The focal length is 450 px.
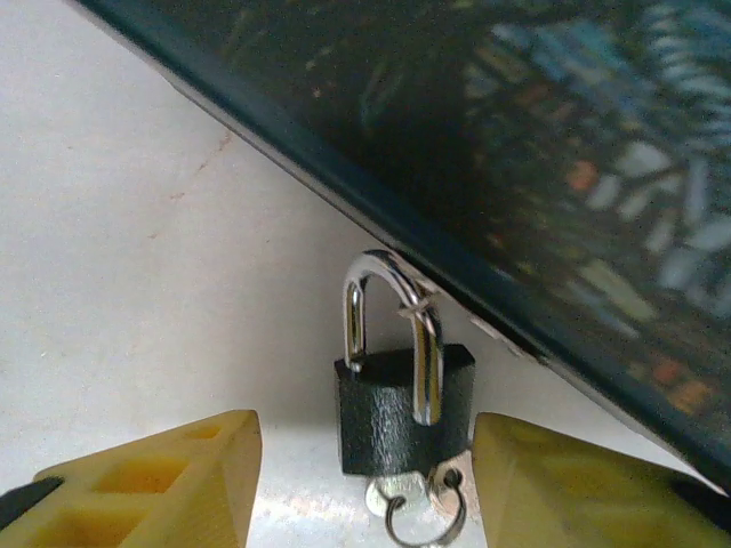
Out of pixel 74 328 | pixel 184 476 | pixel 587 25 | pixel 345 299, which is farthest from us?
pixel 74 328

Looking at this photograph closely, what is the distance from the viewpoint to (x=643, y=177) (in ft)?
0.14

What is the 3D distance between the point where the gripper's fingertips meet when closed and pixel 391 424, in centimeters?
0.7

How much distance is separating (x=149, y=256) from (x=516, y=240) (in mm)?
101

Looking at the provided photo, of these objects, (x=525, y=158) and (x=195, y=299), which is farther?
(x=195, y=299)

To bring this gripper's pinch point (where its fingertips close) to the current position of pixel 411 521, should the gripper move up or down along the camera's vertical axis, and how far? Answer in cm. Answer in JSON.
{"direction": "down", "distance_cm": 3.4}

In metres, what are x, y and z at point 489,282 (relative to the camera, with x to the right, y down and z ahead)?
(0.012, 0.001, 0.042)

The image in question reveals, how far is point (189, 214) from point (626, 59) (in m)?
0.10

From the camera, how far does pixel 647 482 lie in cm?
6.4

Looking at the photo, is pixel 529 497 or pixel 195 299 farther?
pixel 195 299

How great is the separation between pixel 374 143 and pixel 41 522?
0.06m

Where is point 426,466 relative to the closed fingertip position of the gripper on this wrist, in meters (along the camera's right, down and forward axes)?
(0.013, 0.011, 0.011)

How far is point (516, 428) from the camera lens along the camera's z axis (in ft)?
0.27

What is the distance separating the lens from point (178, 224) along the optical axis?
0.12 metres

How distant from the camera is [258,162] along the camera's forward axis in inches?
4.52

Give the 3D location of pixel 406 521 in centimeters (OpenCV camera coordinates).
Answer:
(1.2, 6.7, 12.1)

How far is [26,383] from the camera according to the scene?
0.381ft

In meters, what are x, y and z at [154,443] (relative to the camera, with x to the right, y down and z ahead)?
(-0.035, 0.029, 0.075)

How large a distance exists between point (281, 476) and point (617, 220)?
0.353 feet

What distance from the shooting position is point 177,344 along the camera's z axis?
11.7 cm

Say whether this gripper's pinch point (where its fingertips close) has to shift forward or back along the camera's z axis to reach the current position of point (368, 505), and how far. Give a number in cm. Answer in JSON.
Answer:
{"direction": "forward", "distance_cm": 2.6}

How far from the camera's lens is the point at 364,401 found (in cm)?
9.9

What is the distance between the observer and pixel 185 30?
1.58 inches

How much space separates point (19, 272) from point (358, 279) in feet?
0.30

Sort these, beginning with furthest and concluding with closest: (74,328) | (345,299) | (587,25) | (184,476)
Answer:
(74,328), (345,299), (184,476), (587,25)

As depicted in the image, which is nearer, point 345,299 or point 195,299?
point 345,299

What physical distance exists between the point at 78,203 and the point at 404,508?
0.386 ft
